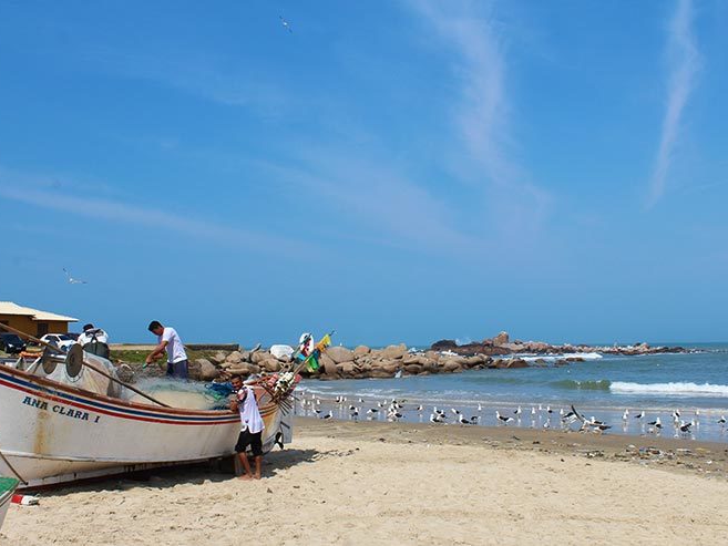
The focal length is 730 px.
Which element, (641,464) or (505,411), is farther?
(505,411)

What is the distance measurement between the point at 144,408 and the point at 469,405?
70.4 ft

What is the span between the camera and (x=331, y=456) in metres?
15.0

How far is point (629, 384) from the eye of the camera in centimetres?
4188

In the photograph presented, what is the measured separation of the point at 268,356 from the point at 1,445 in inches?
1730

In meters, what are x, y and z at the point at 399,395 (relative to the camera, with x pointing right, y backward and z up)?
(1.76, -36.45, -6.12)

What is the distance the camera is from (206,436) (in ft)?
38.9

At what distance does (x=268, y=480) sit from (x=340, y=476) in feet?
4.11

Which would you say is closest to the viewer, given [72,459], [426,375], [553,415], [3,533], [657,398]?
[3,533]

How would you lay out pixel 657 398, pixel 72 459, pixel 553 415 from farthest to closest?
pixel 657 398
pixel 553 415
pixel 72 459

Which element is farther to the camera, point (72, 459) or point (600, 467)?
point (600, 467)

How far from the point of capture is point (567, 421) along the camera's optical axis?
2294 centimetres

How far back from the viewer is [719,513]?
10582 millimetres

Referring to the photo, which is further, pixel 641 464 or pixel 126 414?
pixel 641 464

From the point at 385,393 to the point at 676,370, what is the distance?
2884 cm

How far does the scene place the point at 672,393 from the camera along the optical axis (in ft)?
120

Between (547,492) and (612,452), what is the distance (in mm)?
6382

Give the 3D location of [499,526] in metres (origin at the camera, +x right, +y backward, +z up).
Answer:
(1.73, -9.40, -3.25)

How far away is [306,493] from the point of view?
11094mm

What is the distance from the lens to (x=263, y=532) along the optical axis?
8.88 metres

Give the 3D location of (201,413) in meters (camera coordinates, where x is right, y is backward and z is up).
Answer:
(-2.59, -11.62, -2.23)

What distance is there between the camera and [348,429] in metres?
21.9

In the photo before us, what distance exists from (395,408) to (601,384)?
60.0 ft
